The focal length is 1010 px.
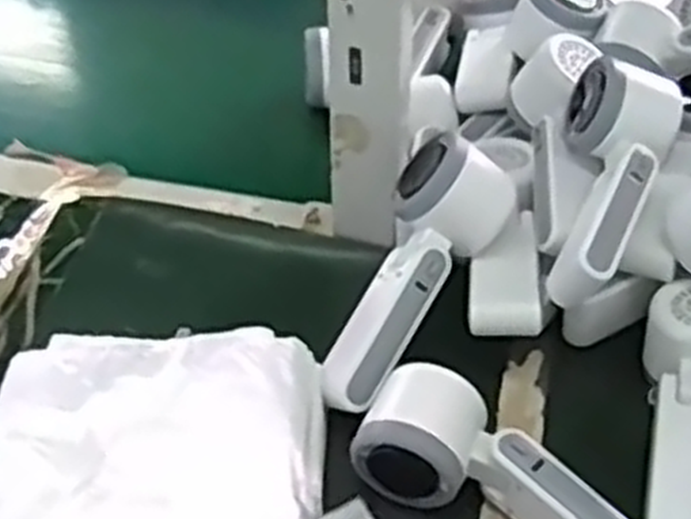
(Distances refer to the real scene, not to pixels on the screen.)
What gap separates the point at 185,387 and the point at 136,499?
0.199ft

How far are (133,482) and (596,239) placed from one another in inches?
10.35

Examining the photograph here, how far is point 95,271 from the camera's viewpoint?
2.087ft

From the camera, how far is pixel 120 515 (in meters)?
0.485

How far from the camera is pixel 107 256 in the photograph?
0.641 m

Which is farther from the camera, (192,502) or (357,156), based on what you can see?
(357,156)

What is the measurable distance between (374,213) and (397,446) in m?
0.187

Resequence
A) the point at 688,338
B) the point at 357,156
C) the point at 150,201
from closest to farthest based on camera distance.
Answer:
the point at 688,338 < the point at 357,156 < the point at 150,201

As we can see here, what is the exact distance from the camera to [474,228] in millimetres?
570

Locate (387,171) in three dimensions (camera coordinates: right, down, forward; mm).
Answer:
(26, -52, 603)

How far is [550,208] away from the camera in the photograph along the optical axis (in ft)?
1.945

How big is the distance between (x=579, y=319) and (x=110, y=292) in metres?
0.284

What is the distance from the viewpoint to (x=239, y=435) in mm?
506

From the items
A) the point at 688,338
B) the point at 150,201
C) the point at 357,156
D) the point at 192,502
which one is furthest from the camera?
the point at 150,201

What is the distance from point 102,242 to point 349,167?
16.2 centimetres

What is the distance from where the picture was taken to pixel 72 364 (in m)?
0.534

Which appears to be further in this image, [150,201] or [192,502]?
[150,201]

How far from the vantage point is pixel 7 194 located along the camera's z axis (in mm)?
694

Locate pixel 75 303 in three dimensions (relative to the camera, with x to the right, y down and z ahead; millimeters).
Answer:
(-159, 27, 626)

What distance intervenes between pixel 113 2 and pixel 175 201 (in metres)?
1.620

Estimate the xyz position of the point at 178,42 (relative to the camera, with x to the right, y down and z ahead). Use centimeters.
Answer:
(-34.4, -45.3, 218.0)

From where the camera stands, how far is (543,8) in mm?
701

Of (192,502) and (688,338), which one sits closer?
(192,502)
